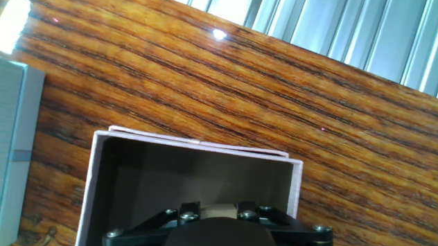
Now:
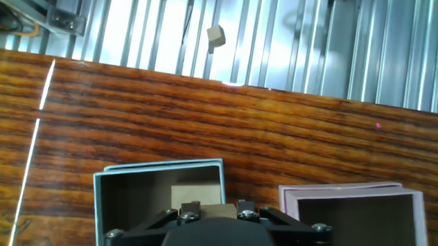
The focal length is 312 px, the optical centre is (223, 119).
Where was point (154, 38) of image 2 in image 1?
out of view
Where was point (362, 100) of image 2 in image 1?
[270, 34]
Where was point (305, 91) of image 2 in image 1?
[192, 4]
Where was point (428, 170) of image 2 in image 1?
[339, 149]
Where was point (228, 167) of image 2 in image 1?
[51, 87]
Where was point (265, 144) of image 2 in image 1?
[116, 66]
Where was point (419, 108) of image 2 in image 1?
[347, 61]
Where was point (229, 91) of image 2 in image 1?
out of view
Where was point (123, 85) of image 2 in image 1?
out of view
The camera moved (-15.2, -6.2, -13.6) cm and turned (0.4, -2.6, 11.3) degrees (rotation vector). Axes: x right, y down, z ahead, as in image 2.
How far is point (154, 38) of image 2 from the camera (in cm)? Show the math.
Same point in image 1: out of view, so can't triangulate
Depth by eye ≈ 45.1 cm
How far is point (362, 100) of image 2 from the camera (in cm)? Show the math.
Same point in image 1: (270, 34)
Lens distortion: small
Corrected for the turn = (270, 34) rotated by (-0.4, 2.6, -11.3) degrees = (267, 27)
Parallax in x = 267 - 362 = -95 px
Pixels from centre = 267 - 223 = 44 px
Depth = (focal length · move right - pixels from centre · move ahead) / parallax = (312 · (-15.2) - 44 · (-13.6)) / (-95) = (-4742.4 - (-598.4)) / (-95) = -4144 / (-95) = 43.6 cm
